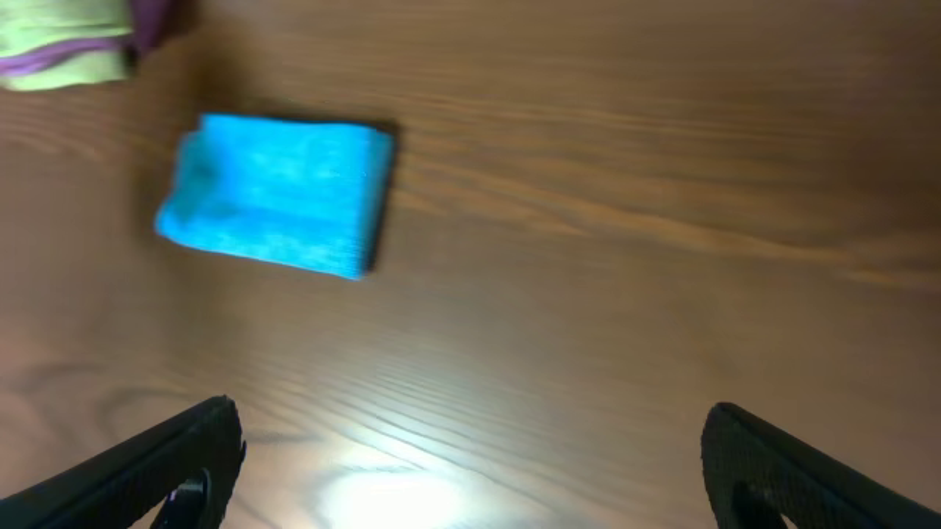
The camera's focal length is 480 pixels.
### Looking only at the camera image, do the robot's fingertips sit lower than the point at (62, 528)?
no

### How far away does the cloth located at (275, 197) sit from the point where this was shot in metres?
around 0.347 m

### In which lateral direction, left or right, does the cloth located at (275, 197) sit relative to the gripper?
left

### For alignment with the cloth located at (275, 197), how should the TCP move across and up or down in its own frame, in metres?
0.141 m left, 0.030 m down

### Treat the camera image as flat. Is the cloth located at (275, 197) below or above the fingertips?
above

